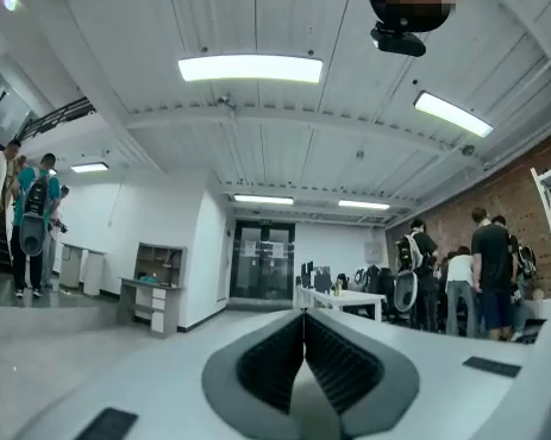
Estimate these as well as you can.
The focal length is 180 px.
### Need to know the nearer one: pixel column 285, row 269 or pixel column 354, row 164. Use a full sentence.
Of pixel column 285, row 269 and pixel column 354, row 164, the lower depth value goes to pixel column 354, row 164.

### If I'm looking through this camera, how far away is the white desk seen at column 338, row 299 in metres? A rough figure will do. Use a full sentence.
In camera coordinates, the white desk seen at column 338, row 299 has a depth of 1.7 m.

### What distance is pixel column 323, row 262 from the camera at in metres? A rough figure will do. Use a full sentence.
Measured from the camera, pixel column 323, row 262 is 4.7 m away.

